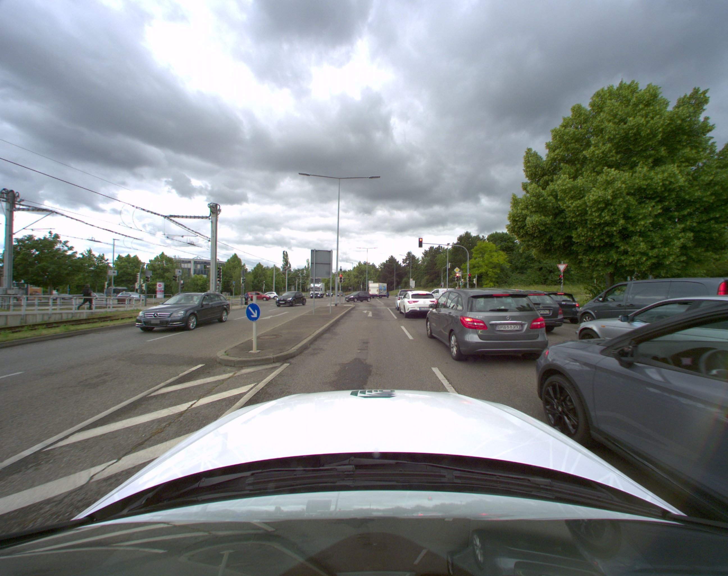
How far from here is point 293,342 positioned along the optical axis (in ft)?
23.2

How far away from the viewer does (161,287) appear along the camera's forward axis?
64.0 metres

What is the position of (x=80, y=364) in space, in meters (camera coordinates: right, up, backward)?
(-6.09, -1.63, -5.74)

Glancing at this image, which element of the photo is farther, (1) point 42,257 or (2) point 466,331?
(1) point 42,257

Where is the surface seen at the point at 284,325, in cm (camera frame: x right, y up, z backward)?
(-328, -151, -1058)

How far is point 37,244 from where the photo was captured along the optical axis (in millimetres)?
26195

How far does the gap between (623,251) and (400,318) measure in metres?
11.1

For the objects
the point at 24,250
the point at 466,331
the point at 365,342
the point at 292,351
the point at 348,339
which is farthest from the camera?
the point at 24,250

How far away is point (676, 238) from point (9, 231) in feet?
130

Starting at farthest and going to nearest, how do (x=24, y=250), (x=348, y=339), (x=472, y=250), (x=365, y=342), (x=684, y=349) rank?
(x=472, y=250) → (x=24, y=250) → (x=348, y=339) → (x=365, y=342) → (x=684, y=349)

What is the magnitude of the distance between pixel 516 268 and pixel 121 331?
73.7m

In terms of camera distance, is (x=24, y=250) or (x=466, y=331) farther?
(x=24, y=250)

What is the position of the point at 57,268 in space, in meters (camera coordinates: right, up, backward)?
(-31.02, 1.78, -27.13)

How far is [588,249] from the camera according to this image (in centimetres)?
1483

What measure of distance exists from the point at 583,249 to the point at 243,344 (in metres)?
18.7

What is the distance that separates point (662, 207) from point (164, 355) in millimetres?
20226

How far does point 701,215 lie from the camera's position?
12276mm

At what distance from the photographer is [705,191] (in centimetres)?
1217

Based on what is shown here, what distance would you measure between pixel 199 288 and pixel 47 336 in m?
74.5

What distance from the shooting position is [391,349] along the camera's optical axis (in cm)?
691

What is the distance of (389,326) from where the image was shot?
36.9 feet

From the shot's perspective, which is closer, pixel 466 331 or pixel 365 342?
pixel 466 331

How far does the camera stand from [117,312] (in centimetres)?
1862
